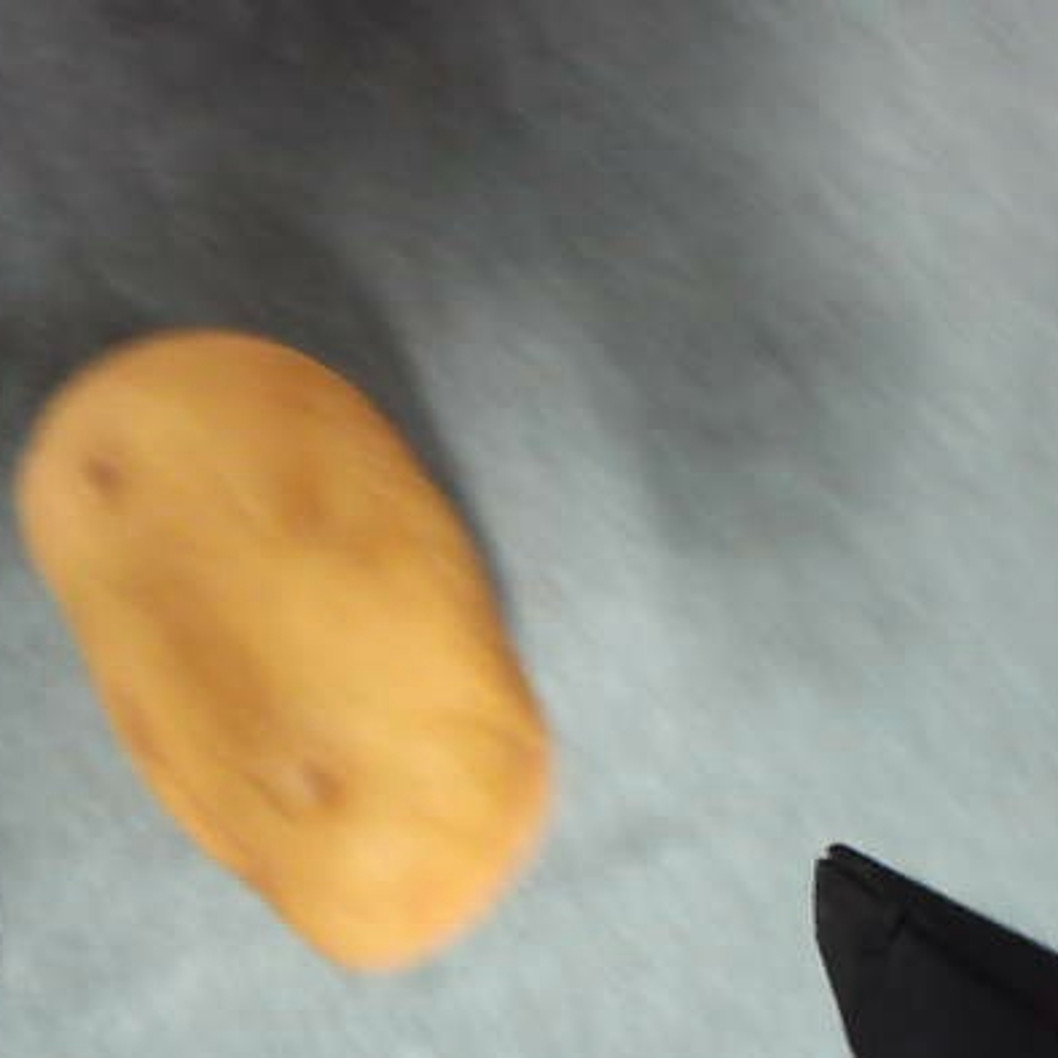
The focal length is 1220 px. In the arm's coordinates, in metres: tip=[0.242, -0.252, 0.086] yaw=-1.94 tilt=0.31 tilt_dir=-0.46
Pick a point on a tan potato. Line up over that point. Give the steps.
Tan potato: at (272, 592)
Going straight down, the gripper lands at: (404, 848)
Error right in the picture ≈ -0.016 m
Error up in the picture ≈ 0.033 m
Picture right, in the arm's axes = (cos(yaw), sin(yaw)) = (cos(-1.94), sin(-1.94)) = (-0.361, -0.933)
Picture up, in the arm's axes = (-sin(yaw), cos(yaw)) = (0.933, -0.361)
Move = error right × picture right + error up × picture up = -0.016 × (-0.361, -0.933) + 0.033 × (0.933, -0.361) = (0.037, 0.003) m
New position = tip + move = (0.242, -0.252) + (0.037, 0.003) = (0.279, -0.249) m
Distance to move = √(0.037² + 0.003²) = 0.037 m
Lined up before moving (within 0.02 m)? 0.037 ≥ 0.02, so no
